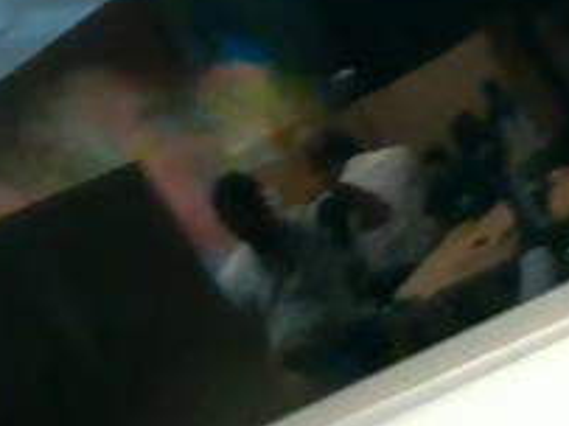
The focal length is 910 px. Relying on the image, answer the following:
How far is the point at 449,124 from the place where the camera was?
2.721 ft

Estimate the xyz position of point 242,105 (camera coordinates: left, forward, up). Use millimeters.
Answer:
(38, 931, 109)

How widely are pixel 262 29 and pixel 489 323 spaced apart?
360mm

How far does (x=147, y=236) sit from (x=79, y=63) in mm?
198

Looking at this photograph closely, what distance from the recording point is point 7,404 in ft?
3.734

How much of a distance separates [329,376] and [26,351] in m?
0.375

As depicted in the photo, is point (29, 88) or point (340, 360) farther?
point (29, 88)

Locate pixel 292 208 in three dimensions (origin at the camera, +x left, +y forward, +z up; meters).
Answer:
(-0.012, 0.927, 0.005)

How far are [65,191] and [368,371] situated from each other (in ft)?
1.286

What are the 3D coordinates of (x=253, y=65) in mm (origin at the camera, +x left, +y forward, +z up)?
(27, 916, 146)

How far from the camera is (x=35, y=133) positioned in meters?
1.060

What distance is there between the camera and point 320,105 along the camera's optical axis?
889mm

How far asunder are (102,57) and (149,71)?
61 mm

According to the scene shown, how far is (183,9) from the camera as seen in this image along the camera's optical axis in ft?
3.098

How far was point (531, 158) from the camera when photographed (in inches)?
31.45

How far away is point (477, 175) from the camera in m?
0.826

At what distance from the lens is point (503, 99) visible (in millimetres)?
800

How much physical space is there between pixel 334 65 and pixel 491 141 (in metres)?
0.170

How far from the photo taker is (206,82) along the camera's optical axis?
3.107 feet
